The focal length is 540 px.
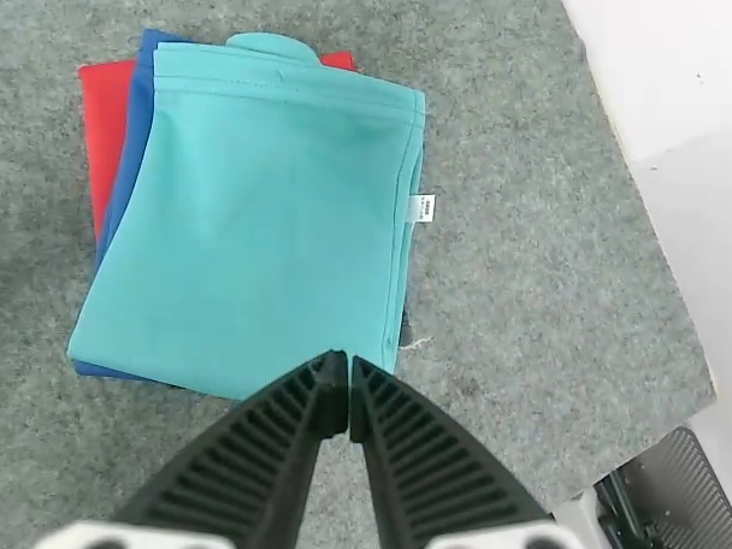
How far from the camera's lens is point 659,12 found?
36.7cm

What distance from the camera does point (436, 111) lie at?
0.374m

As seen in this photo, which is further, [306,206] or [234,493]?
[306,206]

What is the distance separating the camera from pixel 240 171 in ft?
0.854

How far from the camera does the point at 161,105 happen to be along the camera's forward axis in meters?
0.267

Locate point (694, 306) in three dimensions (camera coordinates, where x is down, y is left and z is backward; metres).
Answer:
(0.027, -0.280, -0.455)

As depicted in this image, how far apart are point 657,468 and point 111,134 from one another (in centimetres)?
106.6

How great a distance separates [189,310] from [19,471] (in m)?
0.129

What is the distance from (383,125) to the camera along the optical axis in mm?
261

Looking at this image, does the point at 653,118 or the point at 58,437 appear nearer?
the point at 58,437

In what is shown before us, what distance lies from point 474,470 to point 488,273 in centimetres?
29.0

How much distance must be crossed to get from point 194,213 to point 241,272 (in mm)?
36

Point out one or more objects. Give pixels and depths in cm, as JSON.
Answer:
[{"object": "teal shirt", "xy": [253, 219], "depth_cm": 25.7}]

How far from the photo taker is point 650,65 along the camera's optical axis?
386mm

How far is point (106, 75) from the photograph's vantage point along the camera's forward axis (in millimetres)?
290

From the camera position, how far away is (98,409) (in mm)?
292

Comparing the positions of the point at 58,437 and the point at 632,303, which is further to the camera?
the point at 632,303

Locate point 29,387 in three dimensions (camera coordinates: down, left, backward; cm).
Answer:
(5.8, 17.2, -28.4)
